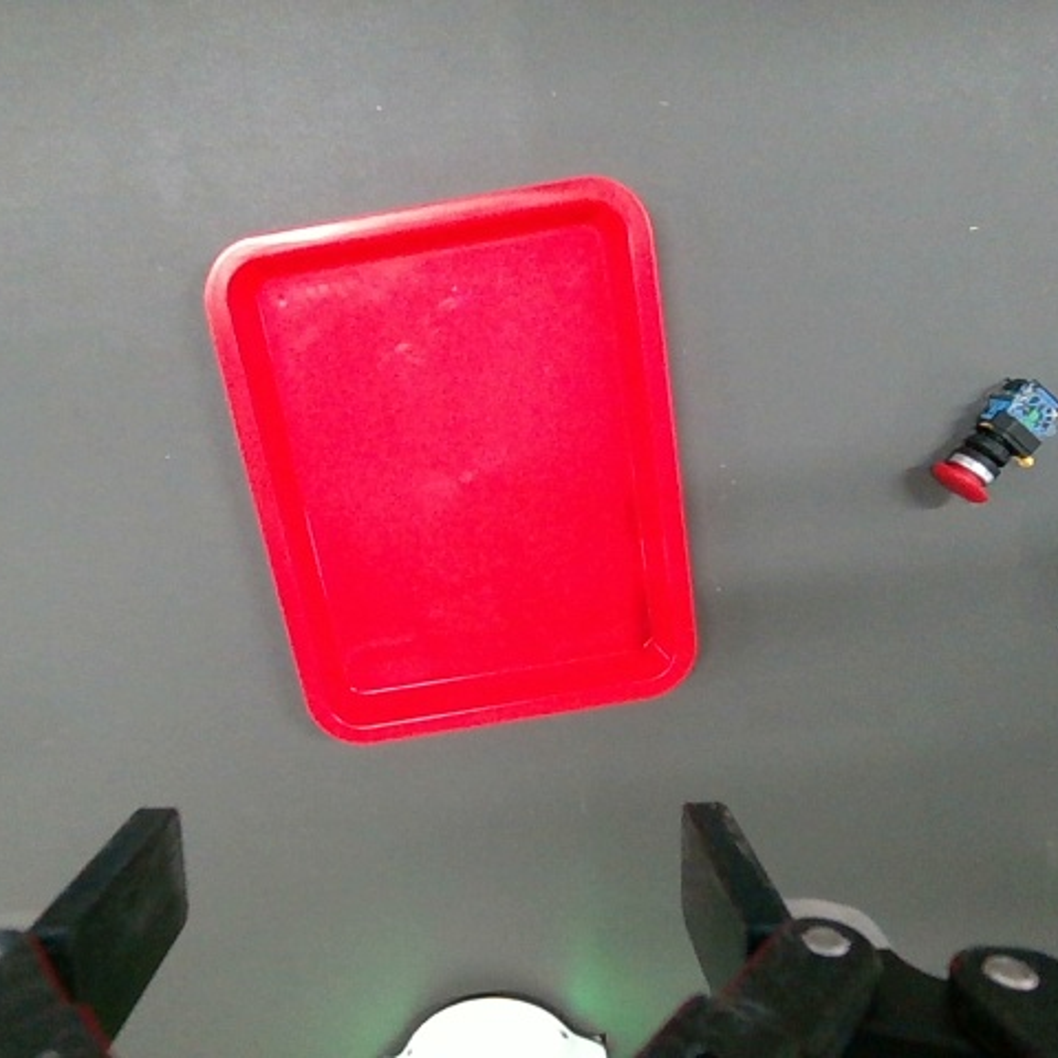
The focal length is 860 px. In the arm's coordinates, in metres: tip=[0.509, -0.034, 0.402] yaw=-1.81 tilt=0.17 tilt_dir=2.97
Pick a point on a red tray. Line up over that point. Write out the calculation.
Red tray: pixel (446, 373)
Where the gripper would land: (466, 475)
Offset right in the picture ≈ -0.010 m
Offset up in the picture ≈ 0.067 m
Picture right, in the arm's axes = (cos(yaw), sin(yaw)) = (cos(-1.81), sin(-1.81)) = (-0.237, -0.972)
Picture up, in the arm's axes = (-sin(yaw), cos(yaw)) = (0.972, -0.237)
Move = offset right × picture right + offset up × picture up = -0.010 × (-0.237, -0.972) + 0.067 × (0.972, -0.237) = (0.067, -0.006) m
New position = tip + move = (0.509, -0.034) + (0.067, -0.006) = (0.576, -0.040) m
Length of the move = √(0.067² + (-0.006)²) = 0.067 m
Lined up before the move (within 0.02 m)? 0.067 ≥ 0.02, so no
